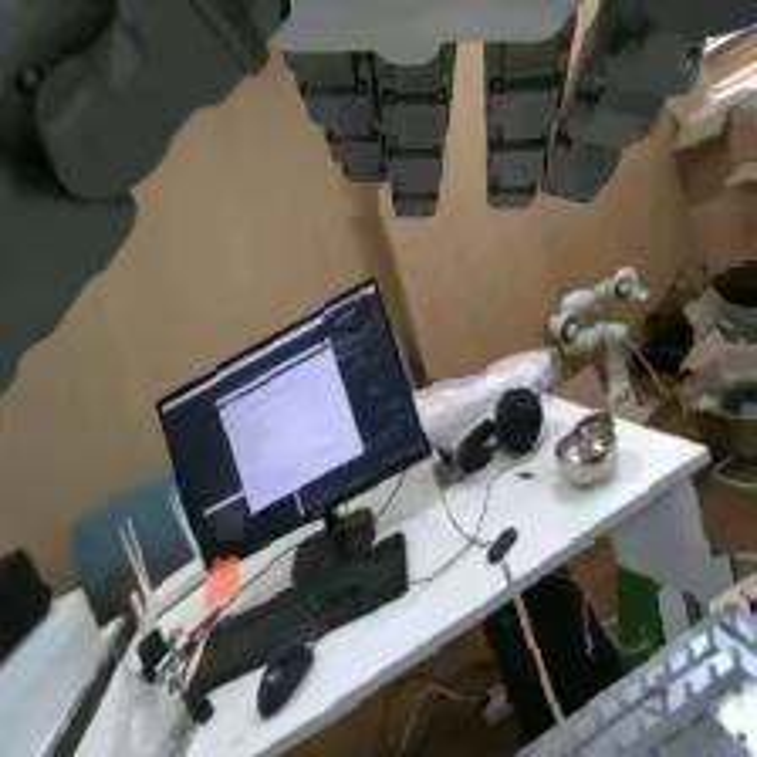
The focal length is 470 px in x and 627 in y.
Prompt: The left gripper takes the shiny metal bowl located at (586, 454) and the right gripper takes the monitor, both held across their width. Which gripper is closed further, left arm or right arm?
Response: left arm

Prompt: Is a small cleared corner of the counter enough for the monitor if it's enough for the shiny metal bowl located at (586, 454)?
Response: no

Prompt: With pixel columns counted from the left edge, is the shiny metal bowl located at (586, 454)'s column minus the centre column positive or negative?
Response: positive

